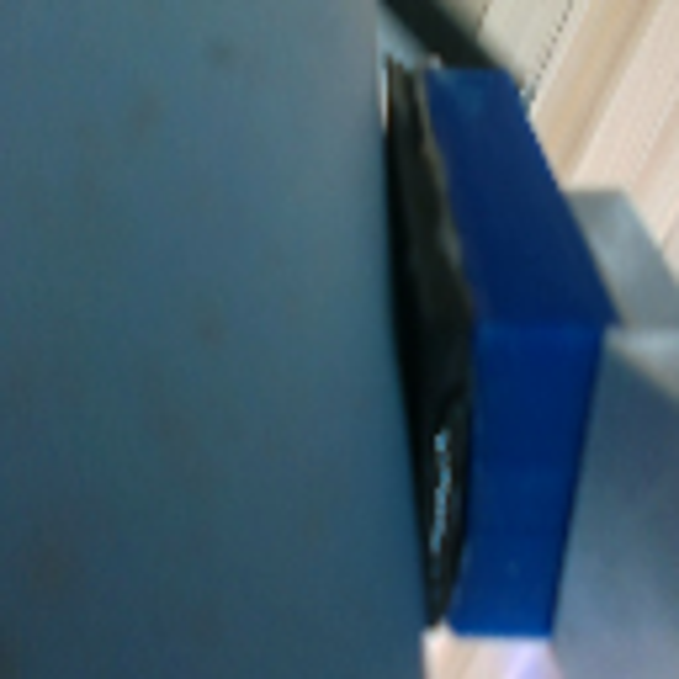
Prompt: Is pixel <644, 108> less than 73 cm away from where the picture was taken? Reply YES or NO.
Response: YES.

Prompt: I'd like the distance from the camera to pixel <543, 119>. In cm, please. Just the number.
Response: 30.8

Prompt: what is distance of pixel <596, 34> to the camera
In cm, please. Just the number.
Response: 29.6

